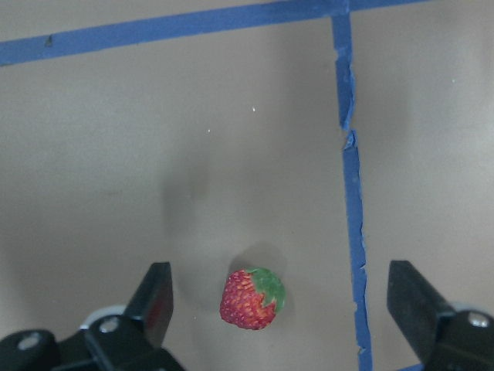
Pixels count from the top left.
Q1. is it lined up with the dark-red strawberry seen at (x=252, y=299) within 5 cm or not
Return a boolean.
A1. true

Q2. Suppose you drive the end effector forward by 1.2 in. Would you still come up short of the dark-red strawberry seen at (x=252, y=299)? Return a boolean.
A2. false

